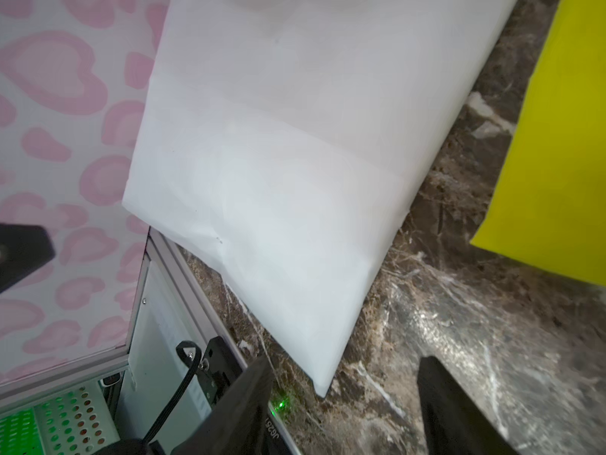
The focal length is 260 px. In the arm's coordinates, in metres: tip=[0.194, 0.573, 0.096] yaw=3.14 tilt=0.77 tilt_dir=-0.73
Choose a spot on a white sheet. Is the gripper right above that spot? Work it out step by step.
White sheet: pixel (304, 101)
Going straight down, the gripper lands at: (417, 316)
Error right in the picture ≈ -0.062 m
Error up in the picture ≈ 0.130 m
Picture right, in the arm's axes = (cos(yaw), sin(yaw)) = (cos(3.14), sin(3.14)) = (-1.000, 0.002)
Picture up, in the arm's axes = (-sin(yaw), cos(yaw)) = (-0.002, -1.000)
Move = error right · picture right + error up · picture up = -0.062 · (-1.000, 0.002) + 0.130 · (-0.002, -1.000) = (0.062, -0.130) m
New position = tip + move = (0.194, 0.573) + (0.062, -0.130) = (0.256, 0.443) m
Distance to move = √(0.062² + (-0.130)²) = 0.144 m
Lined up (within 0.02 m)? 0.144 ≥ 0.02, so no
